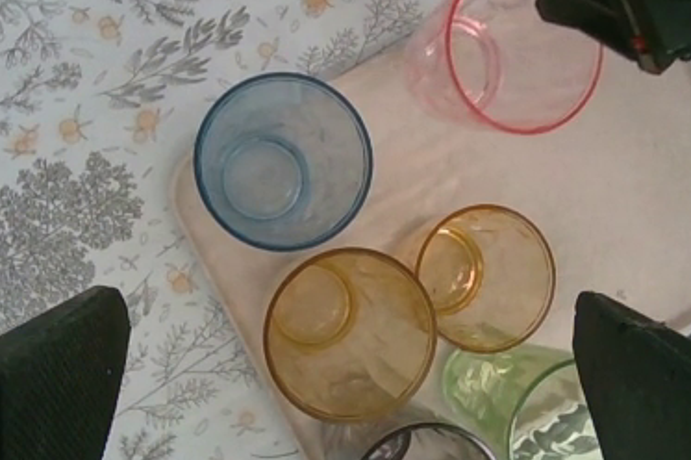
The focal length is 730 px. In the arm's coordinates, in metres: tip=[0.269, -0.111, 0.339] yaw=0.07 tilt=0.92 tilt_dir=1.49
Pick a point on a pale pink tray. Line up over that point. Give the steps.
Pale pink tray: pixel (647, 206)
Where the gripper would land: (259, 263)
Offset right in the image ≈ 0.281 m
Offset up in the image ≈ 0.037 m
Image right, in the arm's axes = (cos(yaw), sin(yaw)) = (cos(0.07), sin(0.07)) = (0.998, 0.070)
Image up, in the arm's axes = (-sin(yaw), cos(yaw)) = (-0.070, 0.998)
Move = offset right × image right + offset up × image up = 0.281 × (0.998, 0.070) + 0.037 × (-0.070, 0.998) = (0.278, 0.057) m
New position = tip + move = (0.269, -0.111) + (0.278, 0.057) = (0.547, -0.054) m
Distance to move = √(0.278² + 0.057²) = 0.284 m
Lined up before moving (within 0.02 m)? 0.284 ≥ 0.02, so no
